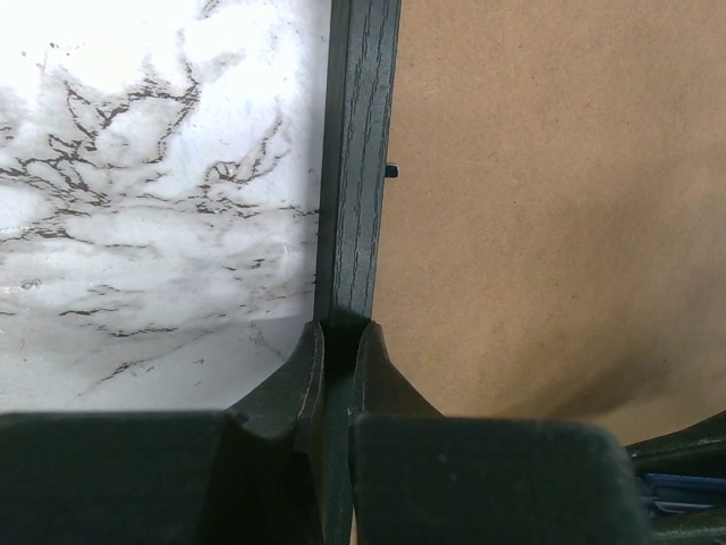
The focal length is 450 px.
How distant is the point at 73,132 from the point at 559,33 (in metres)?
0.149

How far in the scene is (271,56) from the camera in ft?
0.400

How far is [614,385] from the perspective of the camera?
21.8cm

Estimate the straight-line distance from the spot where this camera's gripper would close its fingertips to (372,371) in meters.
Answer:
0.049

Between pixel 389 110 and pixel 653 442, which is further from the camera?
pixel 653 442

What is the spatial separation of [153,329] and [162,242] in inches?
1.05

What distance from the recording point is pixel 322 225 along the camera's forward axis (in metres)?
0.139

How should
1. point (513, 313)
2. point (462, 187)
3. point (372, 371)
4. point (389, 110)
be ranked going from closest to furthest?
point (372, 371) < point (389, 110) < point (462, 187) < point (513, 313)

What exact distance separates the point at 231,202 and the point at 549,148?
0.110 m

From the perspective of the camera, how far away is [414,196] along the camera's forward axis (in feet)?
0.461

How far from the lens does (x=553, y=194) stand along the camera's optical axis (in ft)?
0.537

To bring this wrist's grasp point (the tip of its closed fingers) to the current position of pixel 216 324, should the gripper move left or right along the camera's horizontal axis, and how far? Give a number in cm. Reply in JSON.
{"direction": "left", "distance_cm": 4.0}

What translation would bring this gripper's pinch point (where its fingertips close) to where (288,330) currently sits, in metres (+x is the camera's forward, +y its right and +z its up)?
(0.001, -0.020, 0.001)

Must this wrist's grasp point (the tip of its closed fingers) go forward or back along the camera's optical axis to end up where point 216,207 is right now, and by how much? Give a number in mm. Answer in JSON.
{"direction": "back", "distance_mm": 21}

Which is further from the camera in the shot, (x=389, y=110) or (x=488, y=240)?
(x=488, y=240)

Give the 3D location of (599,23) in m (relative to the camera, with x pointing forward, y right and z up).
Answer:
(0.152, 0.080, 0.088)

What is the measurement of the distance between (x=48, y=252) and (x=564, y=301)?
0.180 metres

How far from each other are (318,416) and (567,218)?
0.130 meters

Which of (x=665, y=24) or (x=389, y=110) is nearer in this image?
(x=389, y=110)

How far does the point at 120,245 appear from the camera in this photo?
0.121m

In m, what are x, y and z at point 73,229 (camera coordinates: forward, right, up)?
(0.115, -0.077, 0.013)

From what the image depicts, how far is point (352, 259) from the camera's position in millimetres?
134

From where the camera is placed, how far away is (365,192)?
129 mm

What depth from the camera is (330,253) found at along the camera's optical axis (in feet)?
0.440

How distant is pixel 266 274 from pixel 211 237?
0.020m

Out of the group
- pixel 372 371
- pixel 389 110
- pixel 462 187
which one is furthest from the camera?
pixel 462 187

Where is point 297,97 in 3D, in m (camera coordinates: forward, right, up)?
(0.128, -0.020, 0.052)
